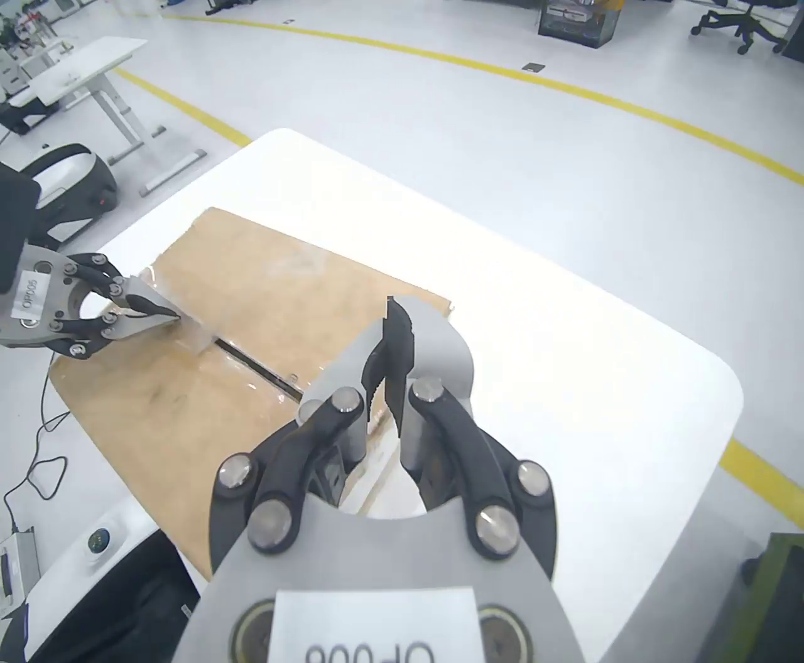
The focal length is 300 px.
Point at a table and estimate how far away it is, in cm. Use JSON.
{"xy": [565, 377], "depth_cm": 34.9}
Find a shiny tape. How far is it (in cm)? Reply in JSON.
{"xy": [198, 339], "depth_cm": 26.3}
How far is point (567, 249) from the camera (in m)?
1.193
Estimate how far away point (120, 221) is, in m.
1.703
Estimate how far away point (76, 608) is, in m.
0.522
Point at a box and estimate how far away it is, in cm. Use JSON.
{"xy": [251, 295], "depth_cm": 27.6}
